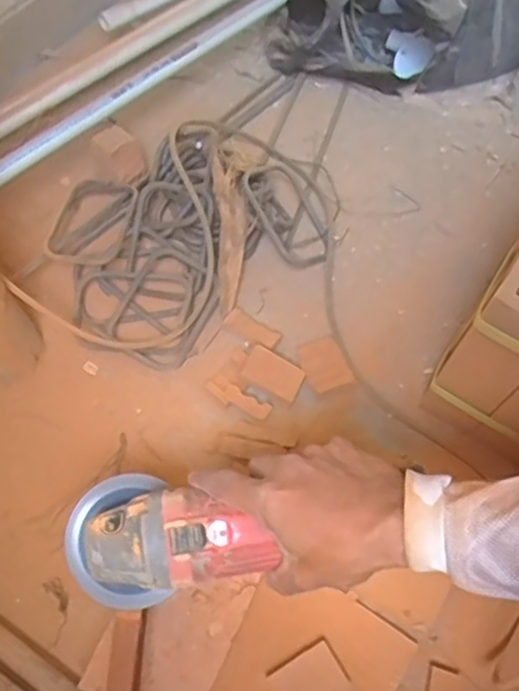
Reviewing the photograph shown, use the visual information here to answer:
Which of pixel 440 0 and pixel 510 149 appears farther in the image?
pixel 510 149

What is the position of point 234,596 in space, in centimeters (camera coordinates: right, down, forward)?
(-2.1, 21.8, 56.1)

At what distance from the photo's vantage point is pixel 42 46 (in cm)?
89.9

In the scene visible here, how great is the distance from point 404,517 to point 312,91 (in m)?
0.691

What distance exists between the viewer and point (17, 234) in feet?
2.693

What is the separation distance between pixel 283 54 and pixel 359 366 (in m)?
0.458

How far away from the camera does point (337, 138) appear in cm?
87.0

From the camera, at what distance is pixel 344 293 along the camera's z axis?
0.768m

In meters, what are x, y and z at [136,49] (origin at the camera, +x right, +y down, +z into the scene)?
(-0.163, -0.394, 0.898)

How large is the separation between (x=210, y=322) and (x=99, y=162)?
9.47 inches

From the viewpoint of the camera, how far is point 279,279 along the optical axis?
76.9cm

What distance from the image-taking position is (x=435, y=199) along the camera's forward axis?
33.25 inches

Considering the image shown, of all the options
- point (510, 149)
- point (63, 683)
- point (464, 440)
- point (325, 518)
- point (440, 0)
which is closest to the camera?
point (325, 518)

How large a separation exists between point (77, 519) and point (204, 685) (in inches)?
6.94

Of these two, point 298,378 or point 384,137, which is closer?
point 298,378

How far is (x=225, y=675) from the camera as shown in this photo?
0.586 meters

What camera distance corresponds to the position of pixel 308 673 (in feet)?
1.861

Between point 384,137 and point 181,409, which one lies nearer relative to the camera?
point 181,409

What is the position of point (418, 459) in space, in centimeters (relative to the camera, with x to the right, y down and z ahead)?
(16.9, 12.1, 68.8)

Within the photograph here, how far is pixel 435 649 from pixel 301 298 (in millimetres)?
391

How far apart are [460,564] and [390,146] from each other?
0.640 meters

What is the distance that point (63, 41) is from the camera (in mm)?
920

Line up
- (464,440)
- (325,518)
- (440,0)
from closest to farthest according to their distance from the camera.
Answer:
(325,518)
(464,440)
(440,0)
